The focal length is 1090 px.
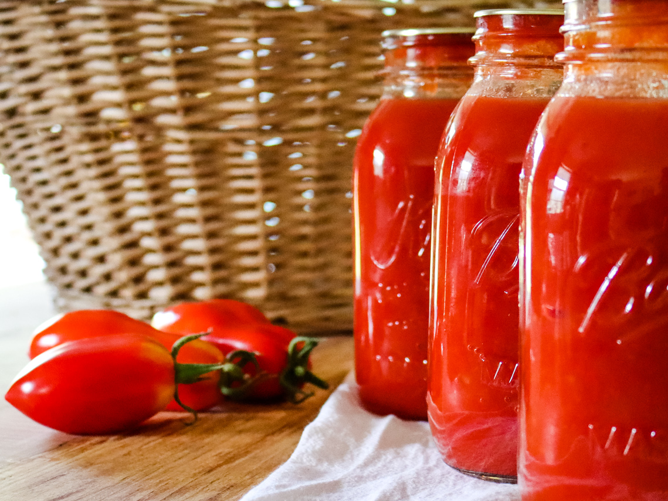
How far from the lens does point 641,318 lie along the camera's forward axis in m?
0.48

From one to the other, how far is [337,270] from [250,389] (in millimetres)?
260

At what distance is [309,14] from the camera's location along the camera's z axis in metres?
0.98

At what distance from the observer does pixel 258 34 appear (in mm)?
976

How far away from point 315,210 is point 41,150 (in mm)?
278

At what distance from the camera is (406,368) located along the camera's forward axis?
78cm

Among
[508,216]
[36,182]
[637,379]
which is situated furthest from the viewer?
[36,182]

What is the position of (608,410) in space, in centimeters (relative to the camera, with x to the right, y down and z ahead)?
(13, 7, 49)

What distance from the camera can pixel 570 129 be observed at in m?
0.50

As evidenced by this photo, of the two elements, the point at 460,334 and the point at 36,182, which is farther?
the point at 36,182

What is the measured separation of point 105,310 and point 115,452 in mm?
194

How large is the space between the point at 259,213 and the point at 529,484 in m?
0.56

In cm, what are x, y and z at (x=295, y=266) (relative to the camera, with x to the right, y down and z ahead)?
(-4, 2, 108)

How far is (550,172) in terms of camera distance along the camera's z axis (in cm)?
51

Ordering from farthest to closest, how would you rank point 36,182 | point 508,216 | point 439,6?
point 36,182
point 439,6
point 508,216

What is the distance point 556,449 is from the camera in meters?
0.51

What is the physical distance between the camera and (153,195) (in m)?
1.05

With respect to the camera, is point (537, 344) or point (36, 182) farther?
point (36, 182)

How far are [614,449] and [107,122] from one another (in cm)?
68

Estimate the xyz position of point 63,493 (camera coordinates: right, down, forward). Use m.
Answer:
(-0.16, 0.14, 0.66)

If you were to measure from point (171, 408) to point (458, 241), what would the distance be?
0.33 m

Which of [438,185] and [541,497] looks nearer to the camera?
[541,497]

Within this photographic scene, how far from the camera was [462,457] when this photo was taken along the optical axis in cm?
66
